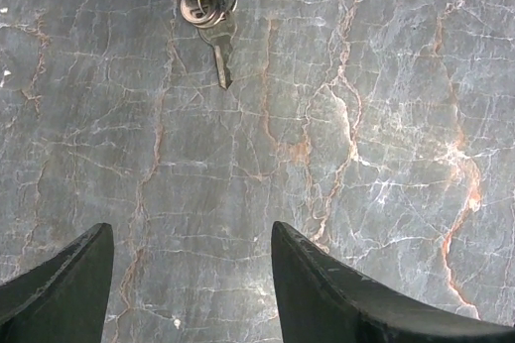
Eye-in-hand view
[request] Which way should the end effector shift to line up with the key at (216, 34), left or right?
[reply] Horizontally, the key at (216, 34) is offset from the gripper to the right.
[request] The key at (216, 34): how far in front of the fingers, along the direction the hand points?
[reply] The forward offset of the key at (216, 34) from the gripper's fingertips along the gripper's pointing direction is 11.0 cm.
